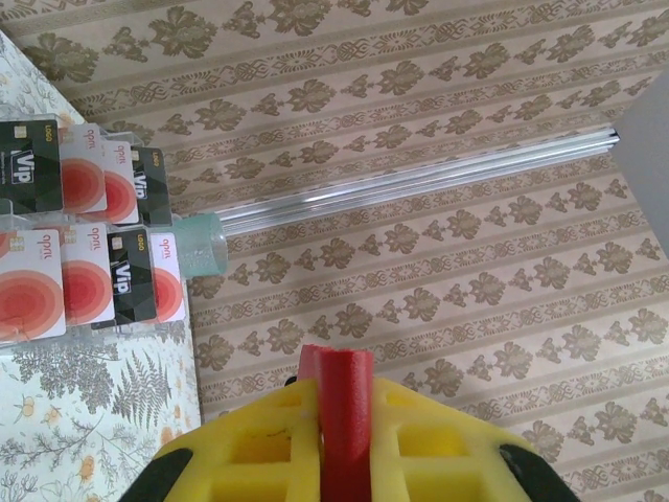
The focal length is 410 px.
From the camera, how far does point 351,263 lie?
2.705 feet

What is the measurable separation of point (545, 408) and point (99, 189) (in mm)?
761

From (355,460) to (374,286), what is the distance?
745 mm

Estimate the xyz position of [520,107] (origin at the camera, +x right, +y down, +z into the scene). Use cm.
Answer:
(33.2, -26.3, 73.7)

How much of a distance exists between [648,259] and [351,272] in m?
0.597

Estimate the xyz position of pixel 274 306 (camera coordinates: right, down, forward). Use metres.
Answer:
(-0.125, 0.108, 0.797)

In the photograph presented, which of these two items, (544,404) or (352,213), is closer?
(544,404)

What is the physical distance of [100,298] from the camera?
33.5cm

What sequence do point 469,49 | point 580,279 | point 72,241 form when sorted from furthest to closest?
point 580,279 > point 469,49 > point 72,241

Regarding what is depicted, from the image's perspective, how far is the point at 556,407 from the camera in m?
0.721

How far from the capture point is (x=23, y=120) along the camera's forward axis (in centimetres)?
34.3

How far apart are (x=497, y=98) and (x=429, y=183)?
0.720 ft

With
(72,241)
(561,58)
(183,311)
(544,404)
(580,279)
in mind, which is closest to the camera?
(72,241)

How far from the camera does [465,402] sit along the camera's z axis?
0.723m

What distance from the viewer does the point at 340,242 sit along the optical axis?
84.2cm

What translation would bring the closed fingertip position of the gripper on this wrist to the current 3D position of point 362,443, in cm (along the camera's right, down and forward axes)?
(0.2, -0.3, -2.9)

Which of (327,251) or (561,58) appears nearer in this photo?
(561,58)

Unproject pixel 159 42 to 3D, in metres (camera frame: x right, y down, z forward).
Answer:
(-0.203, -0.238, 0.459)

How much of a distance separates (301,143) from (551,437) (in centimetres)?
67.0

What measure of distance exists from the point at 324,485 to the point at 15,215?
36.2 cm

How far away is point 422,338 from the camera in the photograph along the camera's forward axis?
0.765 meters

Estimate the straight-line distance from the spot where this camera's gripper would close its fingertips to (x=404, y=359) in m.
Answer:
0.689

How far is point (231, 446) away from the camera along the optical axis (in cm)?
6.7

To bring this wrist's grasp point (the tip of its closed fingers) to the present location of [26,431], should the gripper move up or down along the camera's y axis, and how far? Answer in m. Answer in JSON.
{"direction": "down", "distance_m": 0.106}

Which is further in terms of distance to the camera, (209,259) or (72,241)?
(209,259)

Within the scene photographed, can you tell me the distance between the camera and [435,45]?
0.561 m

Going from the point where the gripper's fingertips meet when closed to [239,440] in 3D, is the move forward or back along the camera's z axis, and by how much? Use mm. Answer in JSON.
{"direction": "back", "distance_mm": 24}
